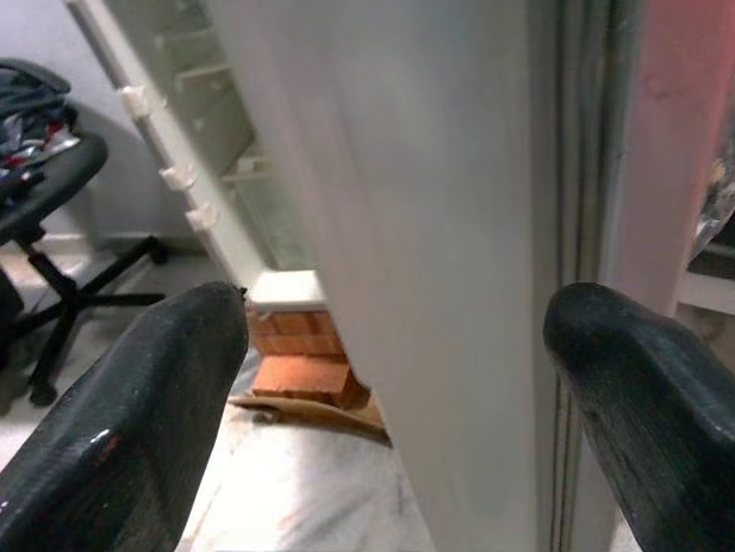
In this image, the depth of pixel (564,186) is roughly 133 mm.
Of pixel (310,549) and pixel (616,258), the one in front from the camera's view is pixel (616,258).
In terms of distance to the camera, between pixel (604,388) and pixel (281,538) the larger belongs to pixel (281,538).
